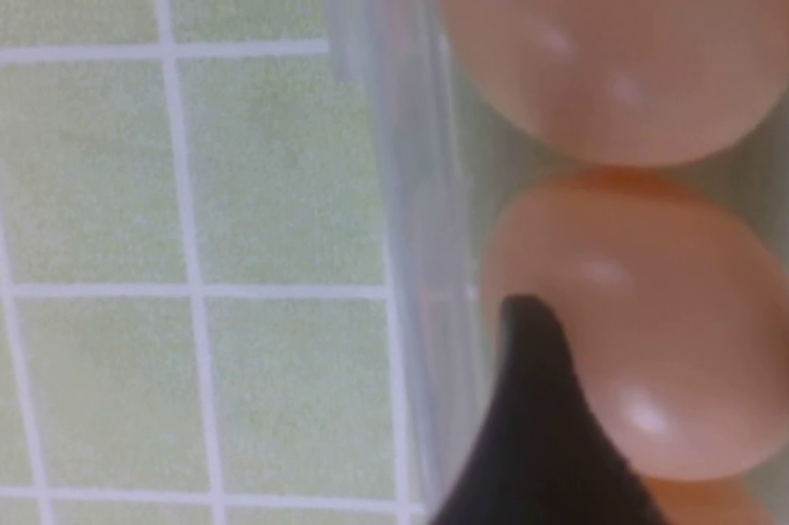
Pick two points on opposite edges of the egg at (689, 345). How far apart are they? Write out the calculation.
Actual span ≈ 5.3 cm
Edge pixels: (530, 189), (786, 440)
Apparent span = √((786 - 530)² + (440 - 189)²) = 359 px
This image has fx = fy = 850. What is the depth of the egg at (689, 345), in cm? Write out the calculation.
Distance = focal length · actual span / apparent span = 850 · 5.3 / 359 = 12.5 cm
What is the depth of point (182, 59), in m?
0.163
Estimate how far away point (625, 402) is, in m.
0.125
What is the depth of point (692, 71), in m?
0.115
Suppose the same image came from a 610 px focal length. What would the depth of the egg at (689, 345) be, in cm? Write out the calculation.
Distance = focal length · actual span / apparent span = 610 · 5.3 / 359 = 9.0 cm
